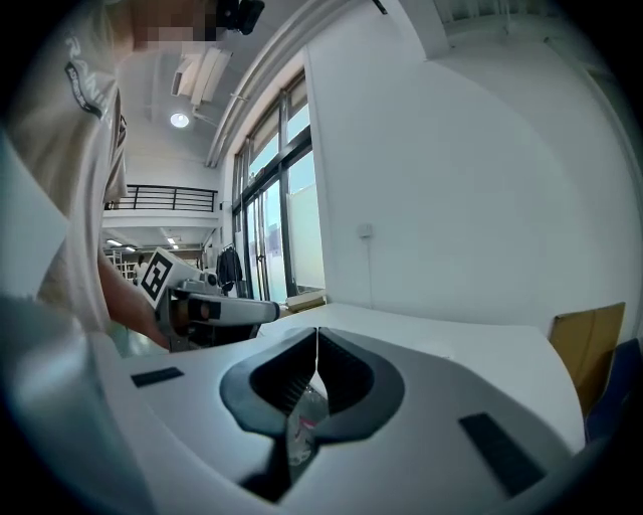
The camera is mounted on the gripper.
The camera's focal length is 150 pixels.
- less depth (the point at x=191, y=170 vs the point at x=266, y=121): The point at x=266, y=121
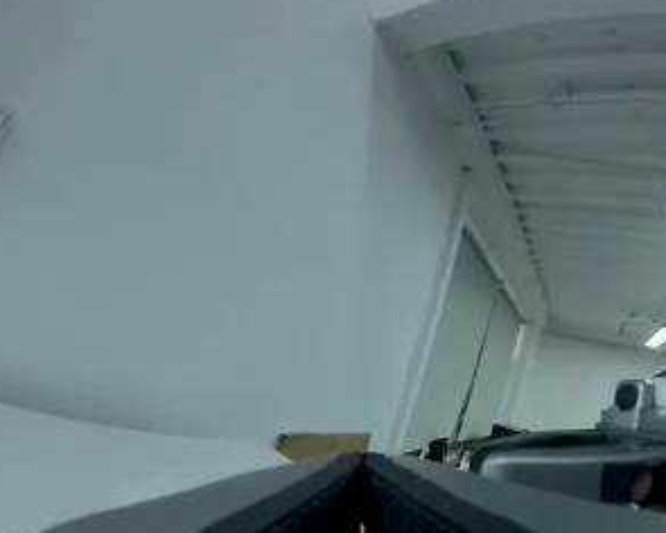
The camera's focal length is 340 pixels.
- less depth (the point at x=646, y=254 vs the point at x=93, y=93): The point at x=93, y=93
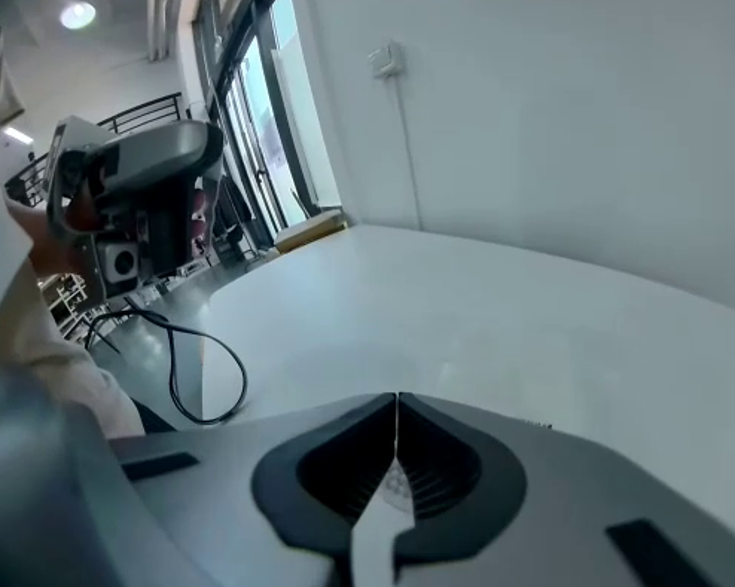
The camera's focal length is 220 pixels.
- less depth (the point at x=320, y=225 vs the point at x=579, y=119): The point at x=579, y=119
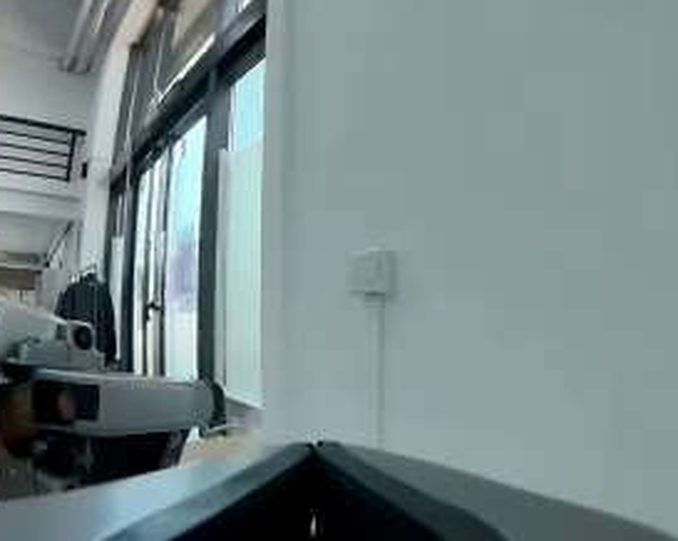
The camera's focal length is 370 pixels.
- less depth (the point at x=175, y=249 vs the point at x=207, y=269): The point at x=207, y=269
